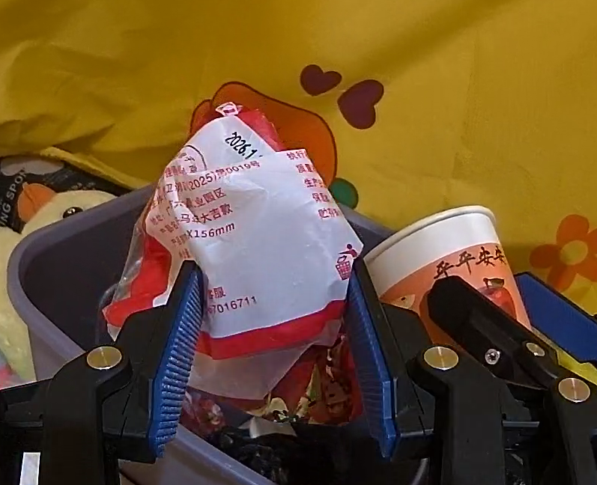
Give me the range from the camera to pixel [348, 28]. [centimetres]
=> 34.8 cm
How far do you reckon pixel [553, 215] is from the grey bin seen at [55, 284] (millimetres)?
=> 393 mm
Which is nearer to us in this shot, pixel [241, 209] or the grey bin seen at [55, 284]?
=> pixel [241, 209]
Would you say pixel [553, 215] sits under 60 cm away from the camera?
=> yes
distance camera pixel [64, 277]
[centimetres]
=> 21.8 cm
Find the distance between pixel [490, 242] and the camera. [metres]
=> 0.173 m
